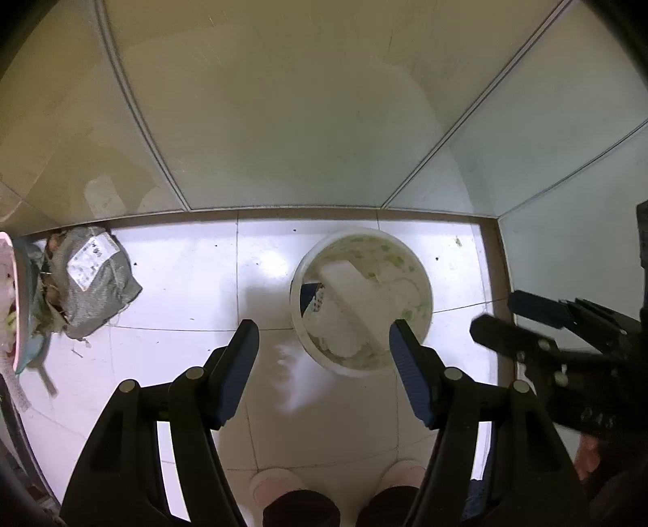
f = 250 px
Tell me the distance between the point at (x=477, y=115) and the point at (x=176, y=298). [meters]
~0.520 meters.
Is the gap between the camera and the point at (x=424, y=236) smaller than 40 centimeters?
Nope.
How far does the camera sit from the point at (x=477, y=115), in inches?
~8.0 inches.
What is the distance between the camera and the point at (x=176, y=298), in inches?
~15.1 inches.
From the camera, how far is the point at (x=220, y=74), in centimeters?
~15.1 centimeters.
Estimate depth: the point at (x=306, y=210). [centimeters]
~47.3 centimeters.
